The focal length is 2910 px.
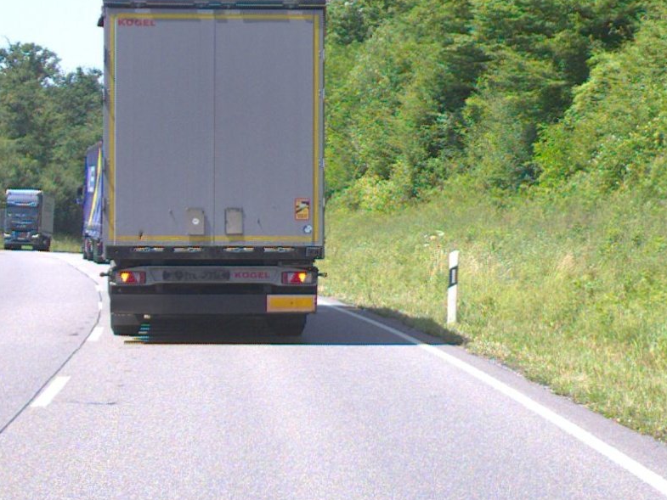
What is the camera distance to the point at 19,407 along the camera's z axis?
22.4 metres

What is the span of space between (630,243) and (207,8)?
2116 cm

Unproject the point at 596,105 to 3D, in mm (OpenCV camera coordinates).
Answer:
(6673, -3641, 73805)

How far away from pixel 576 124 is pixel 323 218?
44378 mm

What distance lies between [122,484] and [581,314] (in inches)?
936

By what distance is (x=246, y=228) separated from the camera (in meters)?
32.6

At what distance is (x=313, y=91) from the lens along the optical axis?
3268cm

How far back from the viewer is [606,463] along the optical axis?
17832mm

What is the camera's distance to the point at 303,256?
32.7 meters

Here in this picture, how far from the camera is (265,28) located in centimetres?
3266

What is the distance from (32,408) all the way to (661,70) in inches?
1932

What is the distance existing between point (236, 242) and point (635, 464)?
50.0 ft

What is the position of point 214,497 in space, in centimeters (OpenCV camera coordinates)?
(-63, 130, 1537)

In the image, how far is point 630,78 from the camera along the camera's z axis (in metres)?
73.1

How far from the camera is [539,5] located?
7917 cm

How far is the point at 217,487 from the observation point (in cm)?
1598

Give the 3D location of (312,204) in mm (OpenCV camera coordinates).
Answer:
(-238, -507, 32713)
